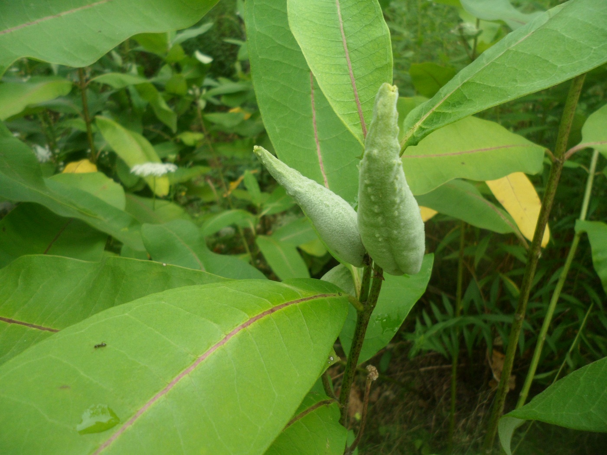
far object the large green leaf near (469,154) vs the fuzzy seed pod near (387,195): the large green leaf
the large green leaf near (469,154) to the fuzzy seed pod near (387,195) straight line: 206mm
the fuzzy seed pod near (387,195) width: 25mm
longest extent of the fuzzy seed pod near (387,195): 86mm
